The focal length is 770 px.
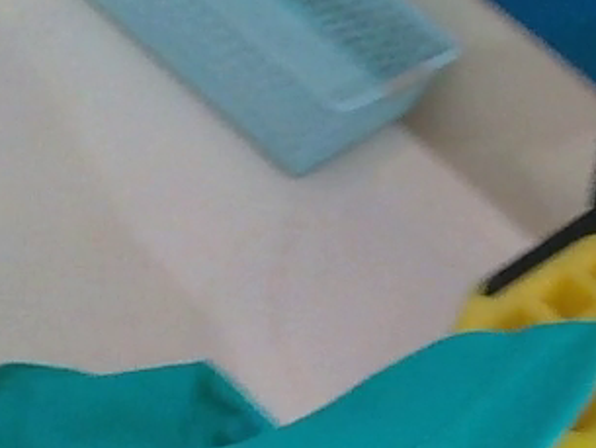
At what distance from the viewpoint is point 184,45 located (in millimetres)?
649

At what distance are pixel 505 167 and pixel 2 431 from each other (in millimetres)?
532

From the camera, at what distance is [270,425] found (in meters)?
0.426

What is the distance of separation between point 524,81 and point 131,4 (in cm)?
35.2

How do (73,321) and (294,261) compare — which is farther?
(294,261)

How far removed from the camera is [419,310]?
59.1 cm

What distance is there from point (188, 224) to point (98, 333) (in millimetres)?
119

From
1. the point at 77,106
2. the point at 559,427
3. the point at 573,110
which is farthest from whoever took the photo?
the point at 573,110

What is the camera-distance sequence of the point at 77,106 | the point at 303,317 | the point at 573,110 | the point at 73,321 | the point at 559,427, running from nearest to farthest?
the point at 559,427
the point at 73,321
the point at 303,317
the point at 77,106
the point at 573,110

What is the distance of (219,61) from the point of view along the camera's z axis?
2.068ft

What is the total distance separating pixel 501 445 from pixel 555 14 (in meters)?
0.652

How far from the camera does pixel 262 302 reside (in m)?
0.540

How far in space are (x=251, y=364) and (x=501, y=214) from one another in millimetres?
331

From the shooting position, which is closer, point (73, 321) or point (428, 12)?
point (73, 321)

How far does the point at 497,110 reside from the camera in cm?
74.1

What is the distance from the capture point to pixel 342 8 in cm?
77.6

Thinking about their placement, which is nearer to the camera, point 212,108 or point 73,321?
point 73,321

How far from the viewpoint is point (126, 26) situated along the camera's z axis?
68.3cm

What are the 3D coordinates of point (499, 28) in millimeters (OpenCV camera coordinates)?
(185, -178, 711)

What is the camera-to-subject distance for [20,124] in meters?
0.572

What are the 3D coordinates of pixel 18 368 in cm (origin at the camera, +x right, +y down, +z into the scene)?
(-15.1, 7.9, 42.7)

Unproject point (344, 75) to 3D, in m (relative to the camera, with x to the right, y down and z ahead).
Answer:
(0.047, -0.144, 0.770)
